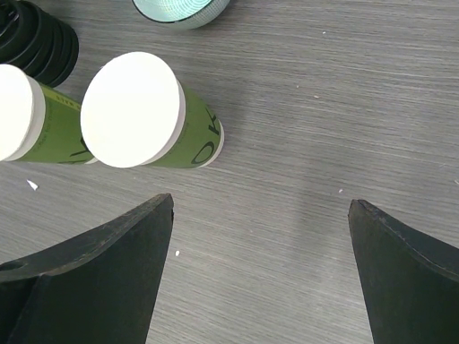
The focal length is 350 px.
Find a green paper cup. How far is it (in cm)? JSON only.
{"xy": [28, 124], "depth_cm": 29.0}
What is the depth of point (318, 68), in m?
0.33
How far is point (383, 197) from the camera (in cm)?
30.0
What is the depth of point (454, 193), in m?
0.28
